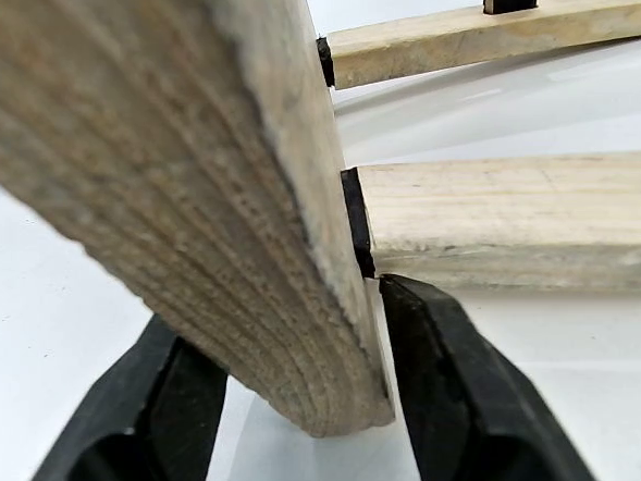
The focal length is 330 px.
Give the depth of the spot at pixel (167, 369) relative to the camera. 6.3 cm.
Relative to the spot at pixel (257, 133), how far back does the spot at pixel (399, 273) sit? 3.0 cm.
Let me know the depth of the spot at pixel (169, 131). 6.2 cm.
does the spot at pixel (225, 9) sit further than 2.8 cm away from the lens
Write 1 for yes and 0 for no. 1
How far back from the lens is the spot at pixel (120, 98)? 6.3 cm.
